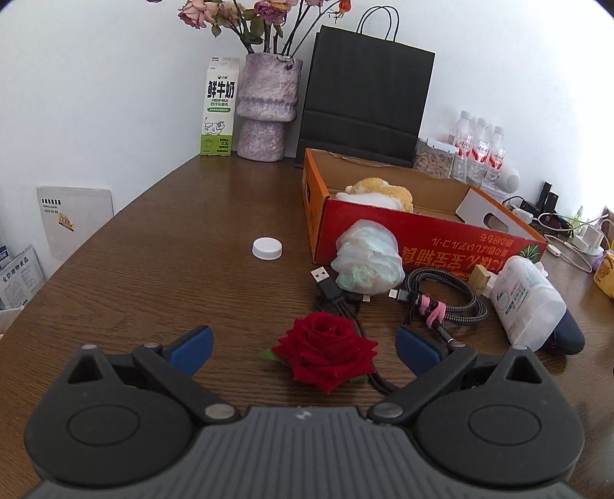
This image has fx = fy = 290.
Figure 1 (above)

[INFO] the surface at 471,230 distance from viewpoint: 27.1 cm
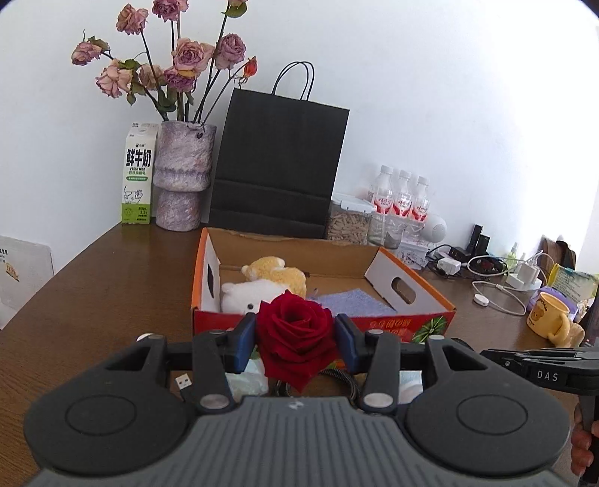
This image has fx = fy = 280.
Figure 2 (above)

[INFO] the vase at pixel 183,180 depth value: 53.7 cm
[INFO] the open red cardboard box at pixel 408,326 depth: 30.4 cm
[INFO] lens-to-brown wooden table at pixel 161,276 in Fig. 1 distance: 23.5 cm
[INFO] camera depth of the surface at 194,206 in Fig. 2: 59.5 cm
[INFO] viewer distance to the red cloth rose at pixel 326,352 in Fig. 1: 15.7 cm
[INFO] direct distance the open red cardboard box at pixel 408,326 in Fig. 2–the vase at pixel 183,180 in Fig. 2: 49.6 cm
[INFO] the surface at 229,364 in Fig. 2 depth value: 9.5 cm
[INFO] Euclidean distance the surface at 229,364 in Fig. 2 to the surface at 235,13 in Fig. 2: 48.5 cm
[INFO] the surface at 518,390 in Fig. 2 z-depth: 5.0 cm
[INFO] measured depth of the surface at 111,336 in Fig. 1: 16.9 cm
